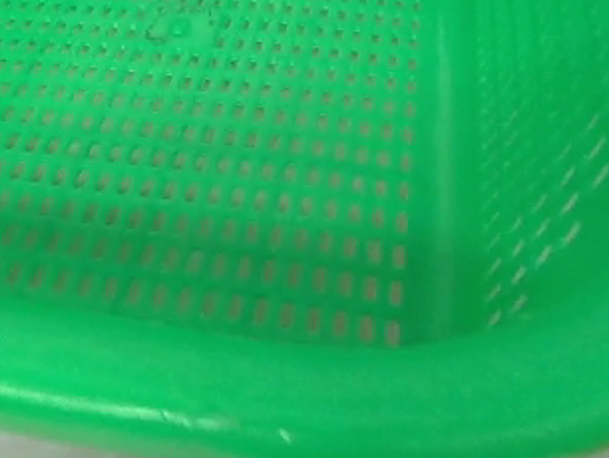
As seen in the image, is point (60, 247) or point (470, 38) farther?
point (470, 38)

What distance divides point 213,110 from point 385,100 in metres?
0.060

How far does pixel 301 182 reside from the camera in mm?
251

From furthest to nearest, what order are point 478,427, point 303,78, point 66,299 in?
point 303,78 → point 66,299 → point 478,427

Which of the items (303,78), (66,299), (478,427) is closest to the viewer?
(478,427)

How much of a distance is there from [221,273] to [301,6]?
125 millimetres

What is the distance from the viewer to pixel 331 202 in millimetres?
246

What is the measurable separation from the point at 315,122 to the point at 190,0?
82 millimetres

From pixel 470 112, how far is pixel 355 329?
8.8 cm

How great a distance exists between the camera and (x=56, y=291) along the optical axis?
0.733 feet

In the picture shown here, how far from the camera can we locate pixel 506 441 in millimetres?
94

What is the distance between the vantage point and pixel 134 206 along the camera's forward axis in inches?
9.52

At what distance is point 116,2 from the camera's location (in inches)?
11.80

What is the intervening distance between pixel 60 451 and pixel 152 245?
0.063 meters

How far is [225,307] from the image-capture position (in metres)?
0.224

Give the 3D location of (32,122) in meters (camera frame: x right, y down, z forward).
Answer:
(-0.093, -0.036, 0.259)

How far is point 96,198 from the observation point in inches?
9.54

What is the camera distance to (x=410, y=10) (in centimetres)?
30.1

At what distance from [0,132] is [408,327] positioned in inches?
5.79

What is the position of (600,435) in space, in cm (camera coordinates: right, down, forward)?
(3.4, 2.4, 9.6)

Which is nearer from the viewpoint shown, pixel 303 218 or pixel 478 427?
pixel 478 427

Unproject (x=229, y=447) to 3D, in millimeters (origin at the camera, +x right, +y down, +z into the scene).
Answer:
(-9, 26, 95)

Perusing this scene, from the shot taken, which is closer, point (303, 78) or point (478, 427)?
point (478, 427)
